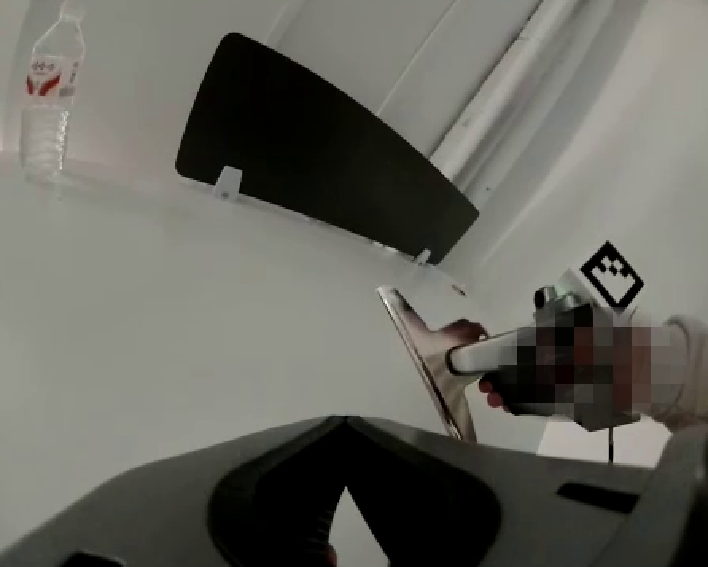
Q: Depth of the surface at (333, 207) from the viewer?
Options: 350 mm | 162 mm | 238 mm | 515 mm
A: 515 mm
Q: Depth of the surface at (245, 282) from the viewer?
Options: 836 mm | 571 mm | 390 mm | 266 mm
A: 266 mm
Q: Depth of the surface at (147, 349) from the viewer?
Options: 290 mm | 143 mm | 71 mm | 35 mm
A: 143 mm
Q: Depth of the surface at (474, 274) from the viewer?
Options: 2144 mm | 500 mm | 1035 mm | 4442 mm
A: 1035 mm
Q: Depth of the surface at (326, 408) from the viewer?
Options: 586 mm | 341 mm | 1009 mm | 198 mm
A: 198 mm
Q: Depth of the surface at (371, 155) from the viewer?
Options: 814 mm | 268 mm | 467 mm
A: 467 mm
